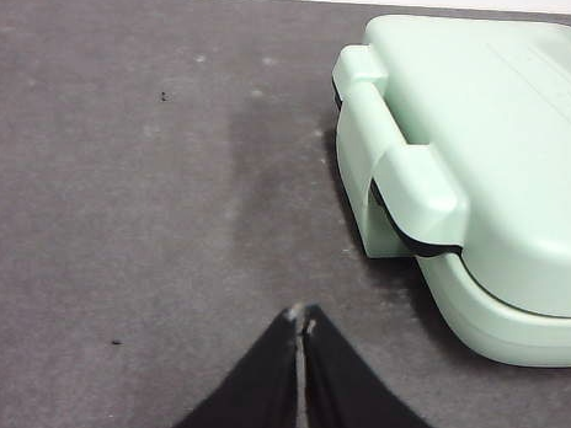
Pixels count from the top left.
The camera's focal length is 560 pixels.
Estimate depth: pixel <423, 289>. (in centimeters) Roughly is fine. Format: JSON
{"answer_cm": 30}
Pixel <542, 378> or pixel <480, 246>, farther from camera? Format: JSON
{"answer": "pixel <542, 378>"}
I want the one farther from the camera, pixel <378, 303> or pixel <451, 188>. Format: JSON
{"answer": "pixel <378, 303>"}
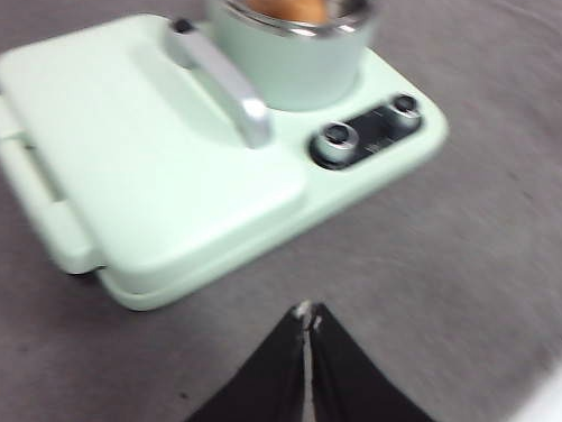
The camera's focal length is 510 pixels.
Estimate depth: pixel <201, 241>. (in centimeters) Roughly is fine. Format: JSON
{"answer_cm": 35}
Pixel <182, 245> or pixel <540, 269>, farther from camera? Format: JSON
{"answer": "pixel <540, 269>"}
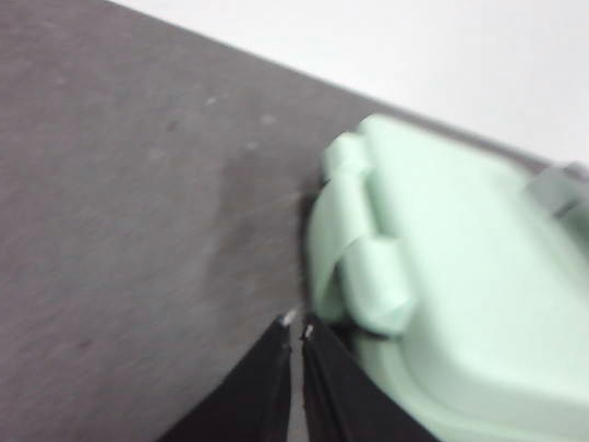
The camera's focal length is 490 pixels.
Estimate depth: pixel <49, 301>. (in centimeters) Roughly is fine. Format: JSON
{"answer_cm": 26}
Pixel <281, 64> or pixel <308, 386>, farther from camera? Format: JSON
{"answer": "pixel <281, 64>"}
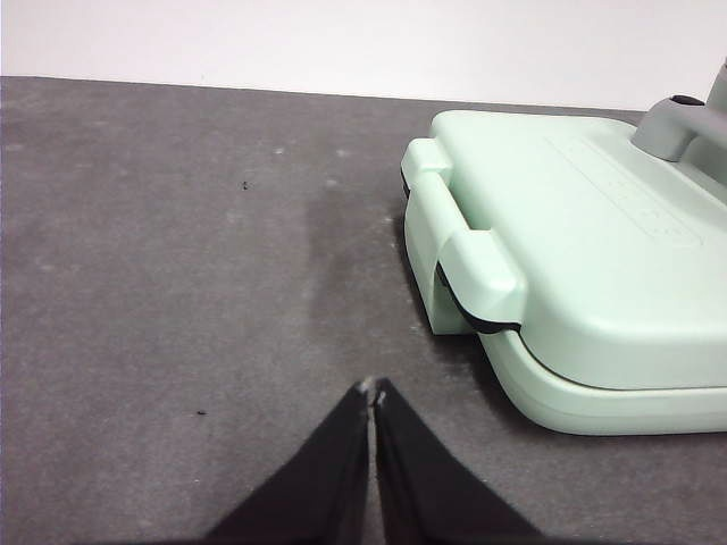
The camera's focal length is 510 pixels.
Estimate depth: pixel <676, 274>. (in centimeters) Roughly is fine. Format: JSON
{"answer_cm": 23}
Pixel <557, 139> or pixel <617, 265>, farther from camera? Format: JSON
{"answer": "pixel <557, 139>"}
